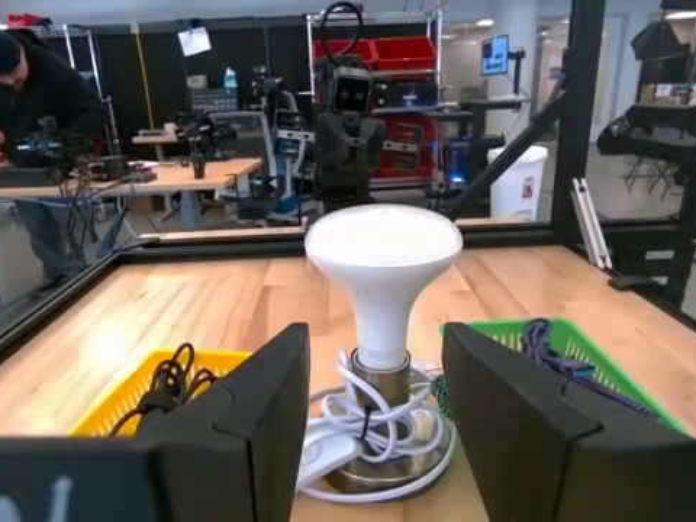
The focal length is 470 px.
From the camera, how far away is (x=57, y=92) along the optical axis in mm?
1993

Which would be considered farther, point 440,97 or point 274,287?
point 440,97

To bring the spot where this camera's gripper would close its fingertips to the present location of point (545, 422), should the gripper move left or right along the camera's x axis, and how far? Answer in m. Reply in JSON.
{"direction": "right", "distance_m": 0.020}

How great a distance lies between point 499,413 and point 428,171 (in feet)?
13.777

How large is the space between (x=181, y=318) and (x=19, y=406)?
192 mm

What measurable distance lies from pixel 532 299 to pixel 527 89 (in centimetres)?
377.5

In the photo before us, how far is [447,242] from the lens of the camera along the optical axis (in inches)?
11.02

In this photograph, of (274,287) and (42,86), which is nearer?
(274,287)

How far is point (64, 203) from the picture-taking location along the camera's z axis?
2.012m

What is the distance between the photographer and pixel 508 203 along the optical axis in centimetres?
345.9

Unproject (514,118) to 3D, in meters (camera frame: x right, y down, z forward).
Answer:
(1.319, -1.135, 3.762)

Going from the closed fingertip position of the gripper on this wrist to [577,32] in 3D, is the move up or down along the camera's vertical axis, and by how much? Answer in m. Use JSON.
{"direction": "up", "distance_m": 0.348}

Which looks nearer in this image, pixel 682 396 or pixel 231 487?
pixel 231 487

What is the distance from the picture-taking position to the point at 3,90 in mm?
1881

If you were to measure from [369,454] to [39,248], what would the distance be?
2437 millimetres

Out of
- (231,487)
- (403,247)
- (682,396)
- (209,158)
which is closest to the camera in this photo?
(231,487)

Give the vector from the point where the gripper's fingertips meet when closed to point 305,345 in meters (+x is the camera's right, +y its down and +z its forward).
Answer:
(-0.016, -0.003, -0.017)

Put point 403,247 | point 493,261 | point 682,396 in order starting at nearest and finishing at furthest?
1. point 403,247
2. point 682,396
3. point 493,261

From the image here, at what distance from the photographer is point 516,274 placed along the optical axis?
663mm

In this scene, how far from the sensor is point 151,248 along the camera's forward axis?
798 mm

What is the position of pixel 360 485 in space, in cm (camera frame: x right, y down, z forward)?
(0.8, 14.9, 30.9)

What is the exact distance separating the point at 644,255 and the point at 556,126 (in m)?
0.264

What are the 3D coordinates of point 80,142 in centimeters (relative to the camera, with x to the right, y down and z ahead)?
(-119.5, -52.7, 206.0)

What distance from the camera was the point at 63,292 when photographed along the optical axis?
606mm

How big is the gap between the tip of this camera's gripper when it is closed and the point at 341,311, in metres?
0.464

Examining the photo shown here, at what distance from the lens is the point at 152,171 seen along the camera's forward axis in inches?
82.09

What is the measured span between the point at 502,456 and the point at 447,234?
0.219 m
